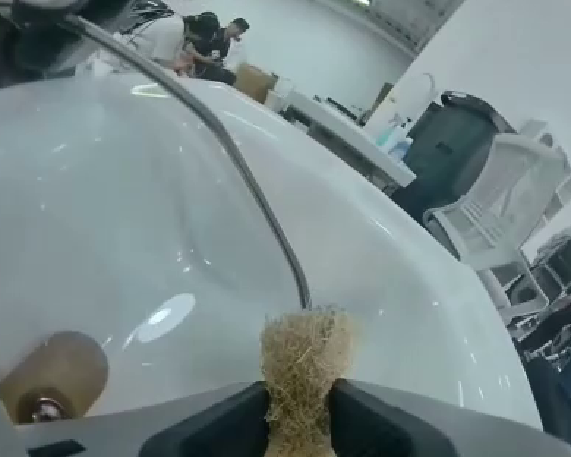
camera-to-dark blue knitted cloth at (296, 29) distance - Dark blue knitted cloth not found.
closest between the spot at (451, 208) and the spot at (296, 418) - The spot at (296, 418).
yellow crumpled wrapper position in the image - Not in view.
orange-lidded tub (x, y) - Orange-lidded tub not visible.
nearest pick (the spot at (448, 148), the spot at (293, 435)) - The spot at (293, 435).
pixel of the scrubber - (306, 377)
